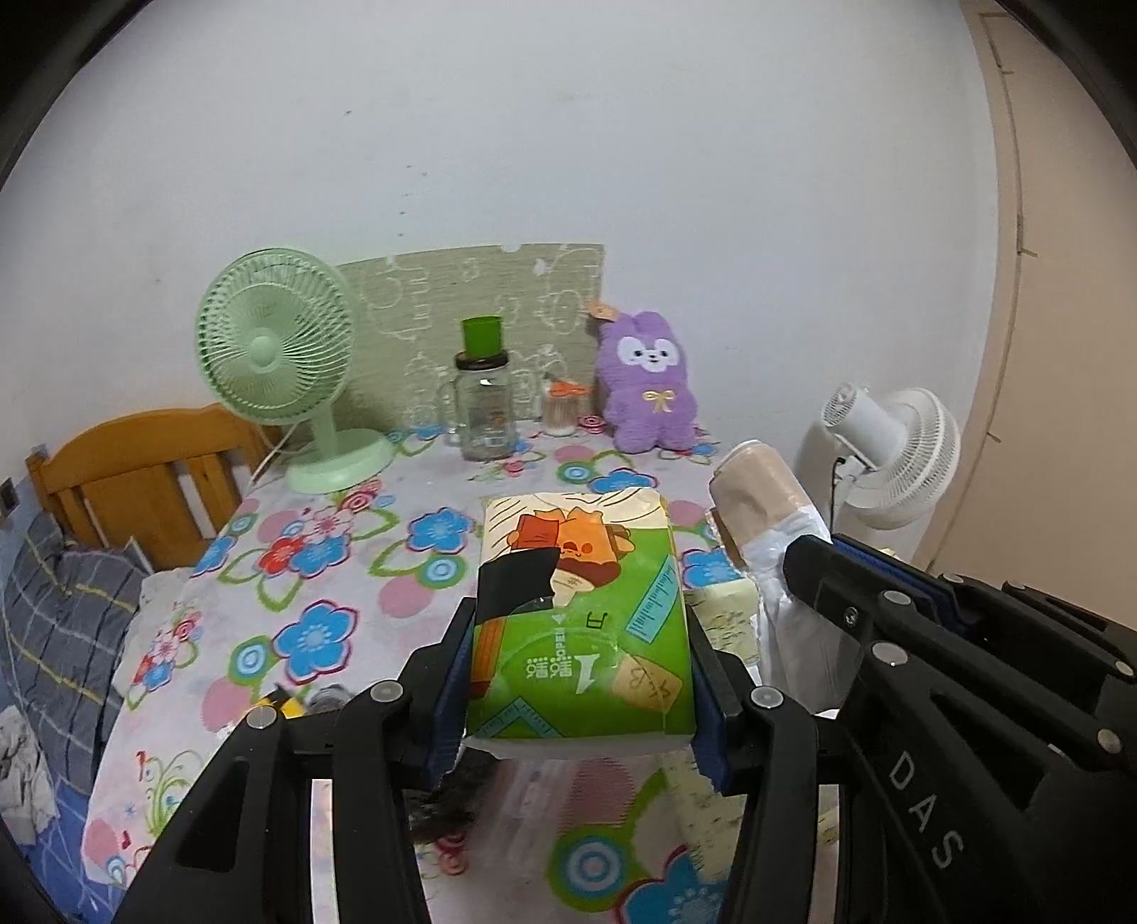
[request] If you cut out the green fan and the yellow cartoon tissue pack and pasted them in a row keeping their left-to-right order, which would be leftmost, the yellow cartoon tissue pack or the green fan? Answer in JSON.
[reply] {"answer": "the green fan"}
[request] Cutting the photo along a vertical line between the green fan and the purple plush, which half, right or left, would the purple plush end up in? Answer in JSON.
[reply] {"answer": "right"}
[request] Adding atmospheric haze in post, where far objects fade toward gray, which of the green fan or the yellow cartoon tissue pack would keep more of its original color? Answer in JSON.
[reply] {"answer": "the yellow cartoon tissue pack"}
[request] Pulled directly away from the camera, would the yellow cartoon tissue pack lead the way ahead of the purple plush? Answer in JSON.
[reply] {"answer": "no"}
